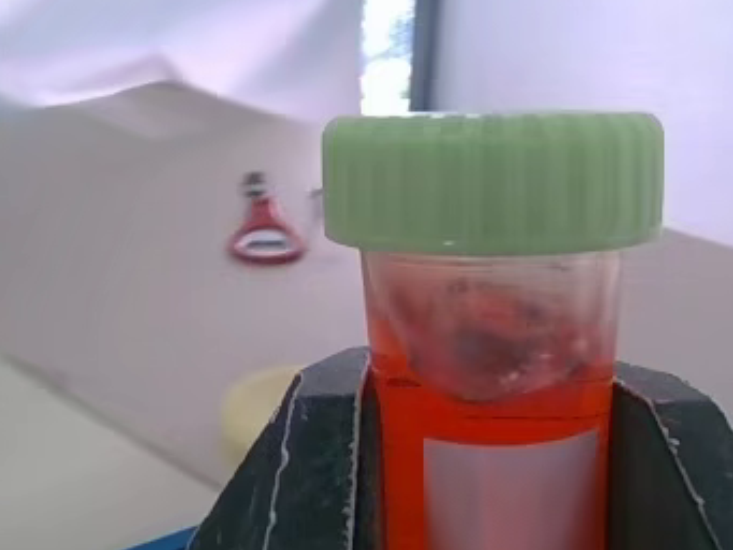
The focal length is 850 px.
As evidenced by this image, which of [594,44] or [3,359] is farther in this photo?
[594,44]

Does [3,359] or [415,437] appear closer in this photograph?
[415,437]

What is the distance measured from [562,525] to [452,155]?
3.8 centimetres

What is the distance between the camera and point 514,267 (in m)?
0.07

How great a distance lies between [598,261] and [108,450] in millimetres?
320

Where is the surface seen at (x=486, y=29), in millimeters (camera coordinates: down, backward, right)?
(-273, -939, 134)

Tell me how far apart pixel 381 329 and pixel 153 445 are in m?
0.30

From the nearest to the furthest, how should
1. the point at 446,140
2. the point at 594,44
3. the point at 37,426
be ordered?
the point at 446,140
the point at 37,426
the point at 594,44

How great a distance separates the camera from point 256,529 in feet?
0.21

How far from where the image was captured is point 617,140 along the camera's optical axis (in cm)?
7.3

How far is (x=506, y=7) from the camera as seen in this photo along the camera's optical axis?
91.9 centimetres

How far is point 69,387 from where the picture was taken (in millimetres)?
400

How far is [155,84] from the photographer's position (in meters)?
0.87

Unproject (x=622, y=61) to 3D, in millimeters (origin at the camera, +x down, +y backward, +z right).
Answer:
(-220, -862, 263)

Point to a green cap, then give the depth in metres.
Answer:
[491,179], 0.072 metres

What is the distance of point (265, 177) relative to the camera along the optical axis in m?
0.65

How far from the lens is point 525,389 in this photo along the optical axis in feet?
0.26

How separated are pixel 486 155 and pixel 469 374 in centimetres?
2.1
